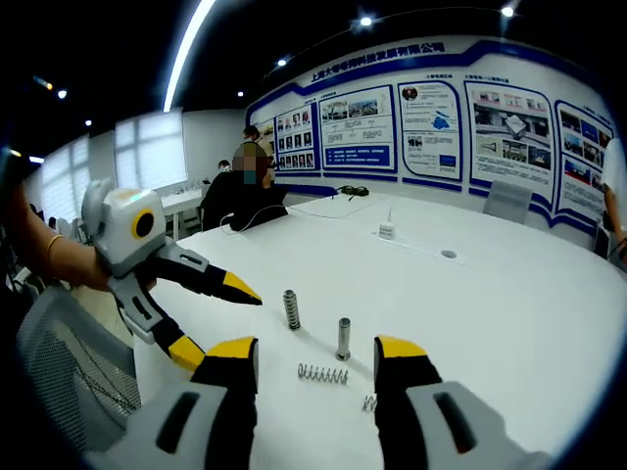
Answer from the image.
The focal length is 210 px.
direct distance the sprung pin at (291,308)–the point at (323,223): 0.45 m
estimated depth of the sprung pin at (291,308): 0.24 m
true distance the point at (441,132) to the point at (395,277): 2.01 m
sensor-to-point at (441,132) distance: 1.57 m
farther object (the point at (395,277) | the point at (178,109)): The point at (178,109)
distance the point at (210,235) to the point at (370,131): 2.24 m
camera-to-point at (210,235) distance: 0.63 m
